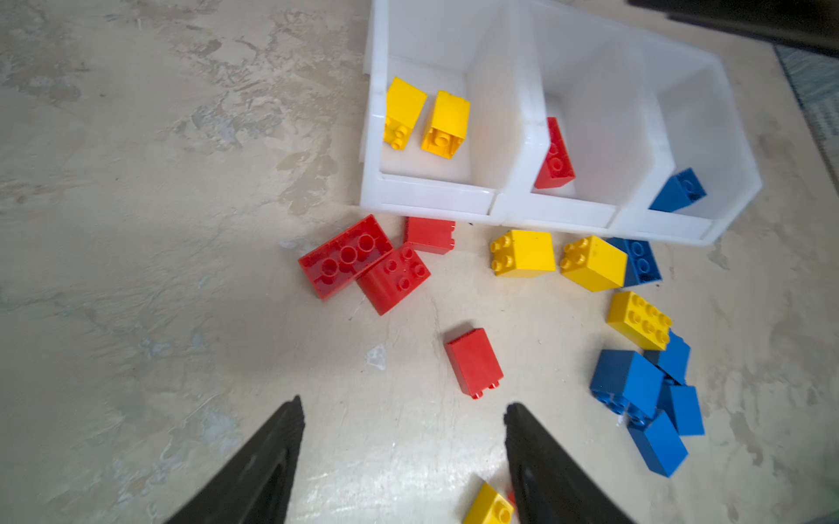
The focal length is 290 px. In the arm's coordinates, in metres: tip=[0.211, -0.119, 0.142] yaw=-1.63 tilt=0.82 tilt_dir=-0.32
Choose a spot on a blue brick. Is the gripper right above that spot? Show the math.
Blue brick: pixel (656, 439)
Going straight down, the gripper lands at: (362, 387)
Gap right in the picture ≈ 0.245 m
Gap up in the picture ≈ -0.044 m
Picture right, in the arm's axes = (cos(yaw), sin(yaw)) = (cos(-1.63), sin(-1.63)) = (-0.059, -0.998)
Picture up, in the arm's axes = (-sin(yaw), cos(yaw)) = (0.998, -0.059)
Move = gap right × picture right + gap up × picture up = 0.245 × (-0.059, -0.998) + (-0.044) × (0.998, -0.059) = (-0.058, -0.242) m
New position = tip + move = (0.211, -0.119) + (-0.058, -0.242) = (0.153, -0.361) m
Length of the move = √((-0.058)² + (-0.242)²) = 0.249 m
Lined up (within 0.02 m)? 0.249 ≥ 0.02, so no
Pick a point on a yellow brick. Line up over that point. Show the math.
Yellow brick: pixel (592, 264)
Going straight down, the gripper lands at: (362, 387)
Gap right in the picture ≈ 0.190 m
Gap up in the picture ≈ 0.089 m
Picture right, in the arm's axes = (cos(yaw), sin(yaw)) = (cos(-1.63), sin(-1.63)) = (-0.059, -0.998)
Picture up, in the arm's axes = (-sin(yaw), cos(yaw)) = (0.998, -0.059)
Move = gap right × picture right + gap up × picture up = 0.190 × (-0.059, -0.998) + 0.089 × (0.998, -0.059) = (0.078, -0.195) m
New position = tip + move = (0.211, -0.119) + (0.078, -0.195) = (0.289, -0.314) m
Length of the move = √(0.078² + (-0.195)²) = 0.210 m
Already lined up (within 0.02 m)? 0.210 ≥ 0.02, so no
